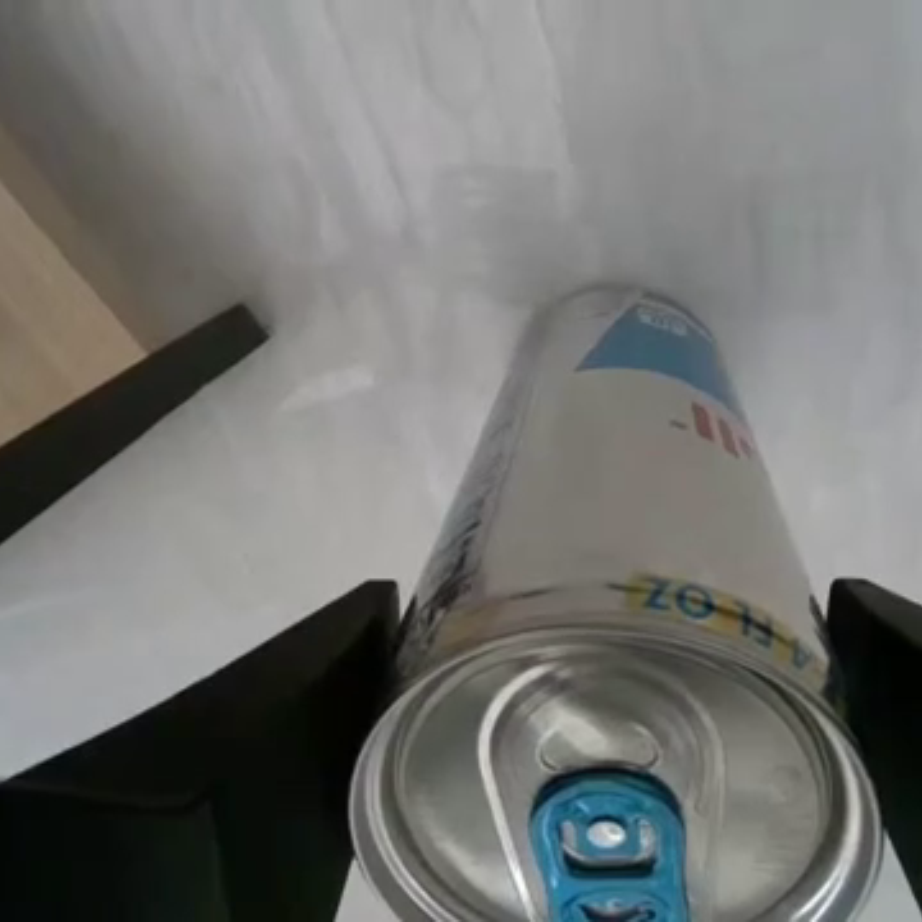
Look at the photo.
The tall blue-and-silver can near (605, 638) has a depth from the camera of 3 in.
